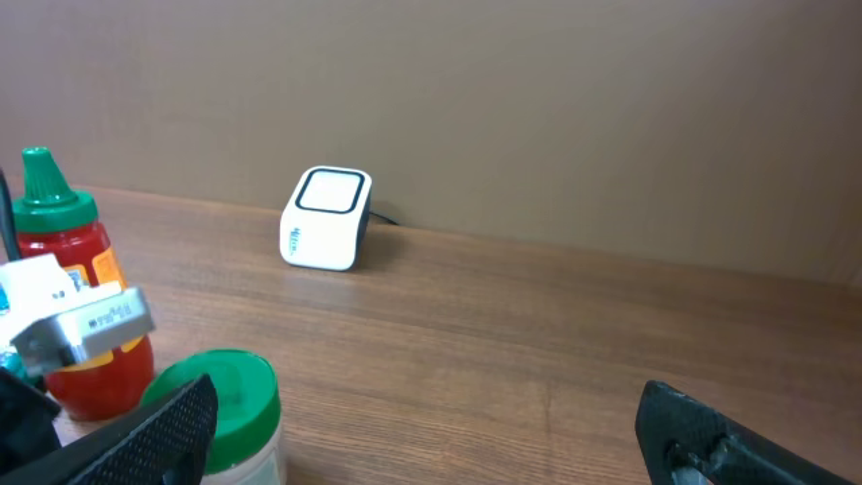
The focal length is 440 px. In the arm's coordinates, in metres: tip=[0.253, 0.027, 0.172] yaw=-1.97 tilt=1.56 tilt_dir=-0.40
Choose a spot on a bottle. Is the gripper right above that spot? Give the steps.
Bottle: pixel (97, 388)
Spot straight below the gripper: below the image
Gap right in the image ≈ -0.201 m
Gap up in the image ≈ 0.140 m
Image right, in the arm's axes = (cos(yaw), sin(yaw)) = (cos(-1.97), sin(-1.97)) = (-0.389, -0.921)
Image up, in the arm's axes = (-sin(yaw), cos(yaw)) = (0.921, -0.389)
Move = gap right × image right + gap up × image up = -0.201 × (-0.389, -0.921) + 0.140 × (0.921, -0.389) = (0.207, 0.131) m
Target = tip + move = (0.253, 0.027) + (0.207, 0.131) = (0.460, 0.158) m
Distance to move = √(0.207² + 0.131²) = 0.245 m
Lined up (within 0.02 m)? 0.245 ≥ 0.02, so no
